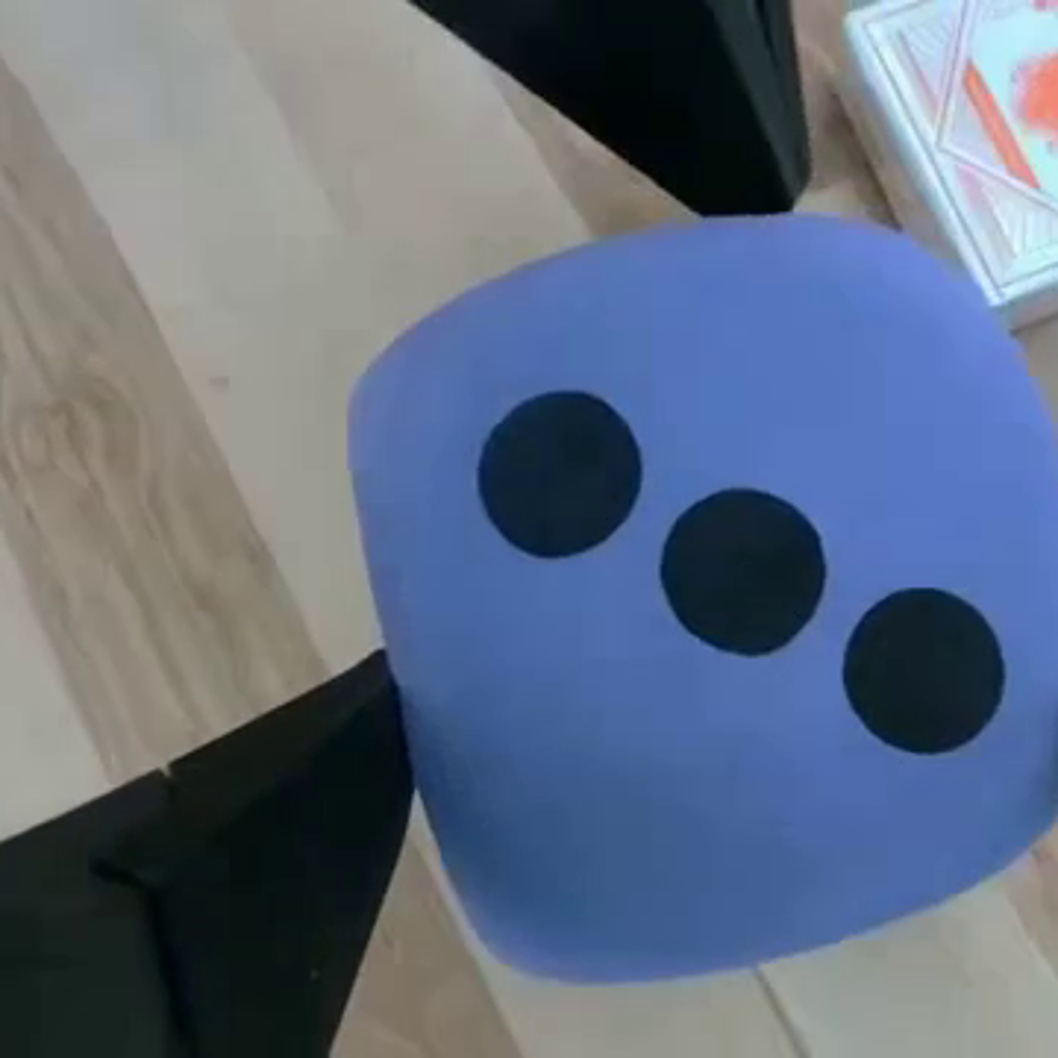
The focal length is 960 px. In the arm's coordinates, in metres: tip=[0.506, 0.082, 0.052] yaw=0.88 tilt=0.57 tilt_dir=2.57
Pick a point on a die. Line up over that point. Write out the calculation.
Die: pixel (727, 592)
Going straight down, the gripper lands at: (745, 695)
Gap right in the picture ~ -0.002 m
Gap up in the picture ~ 0.009 m
Picture right, in the arm's axes = (cos(yaw), sin(yaw)) = (cos(0.88), sin(0.88)) = (0.637, 0.771)
Picture up, in the arm's axes = (-sin(yaw), cos(yaw)) = (-0.771, 0.637)
Move = gap right * picture right + gap up * picture up = -0.002 * (0.637, 0.771) + 0.009 * (-0.771, 0.637) = (-0.008, 0.004) m
Goal = tip + move = (0.506, 0.082) + (-0.008, 0.004) = (0.498, 0.086) m
Distance to move = sqrt((-0.008)**2 + 0.004**2) = 0.009 m
Lined up already (within 0.02 m)? 0.009 < 0.02, so yes
